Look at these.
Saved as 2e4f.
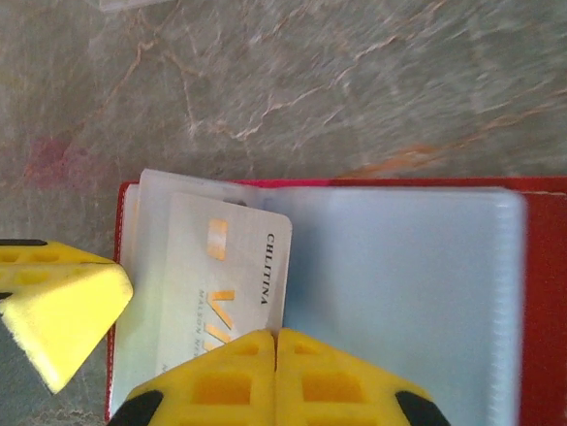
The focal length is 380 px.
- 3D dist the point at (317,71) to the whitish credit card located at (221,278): 6.6cm
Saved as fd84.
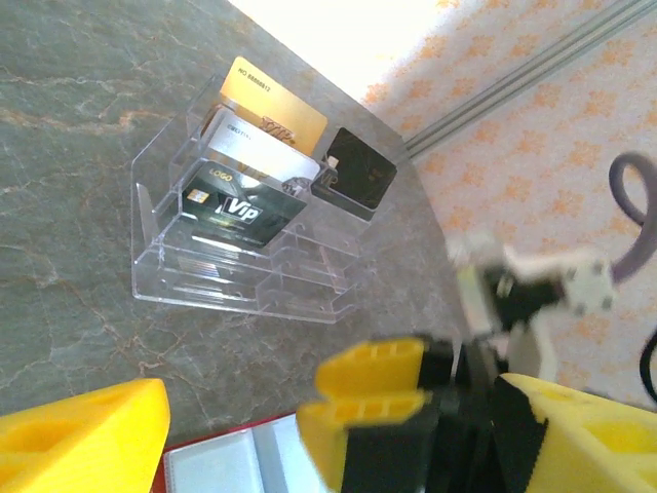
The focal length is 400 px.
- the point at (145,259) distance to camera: 25.7cm
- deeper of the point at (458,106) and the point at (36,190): the point at (458,106)
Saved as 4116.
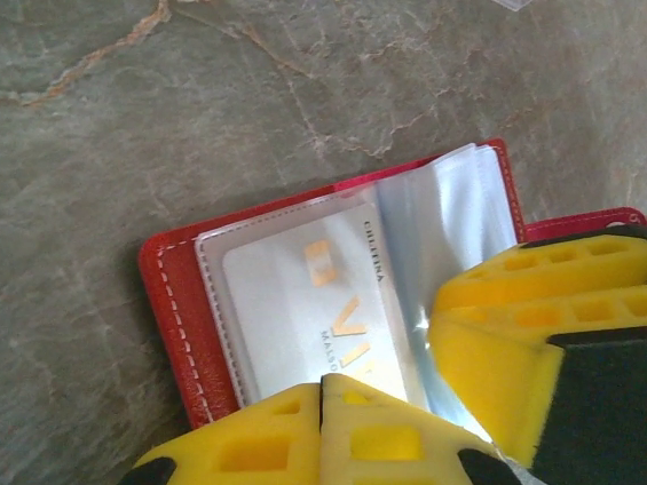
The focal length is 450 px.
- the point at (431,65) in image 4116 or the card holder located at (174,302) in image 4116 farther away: the point at (431,65) in image 4116
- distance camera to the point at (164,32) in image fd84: 38.3cm
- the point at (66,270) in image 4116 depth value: 8.4cm
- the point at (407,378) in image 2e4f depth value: 8.5cm
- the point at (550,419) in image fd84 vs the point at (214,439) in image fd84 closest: the point at (550,419) in image fd84
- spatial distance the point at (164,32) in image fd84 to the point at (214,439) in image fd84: 36.2cm
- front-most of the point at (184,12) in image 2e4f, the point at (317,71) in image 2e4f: the point at (317,71) in image 2e4f
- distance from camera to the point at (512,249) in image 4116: 15.1cm
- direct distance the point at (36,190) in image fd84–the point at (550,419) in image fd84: 25.9cm
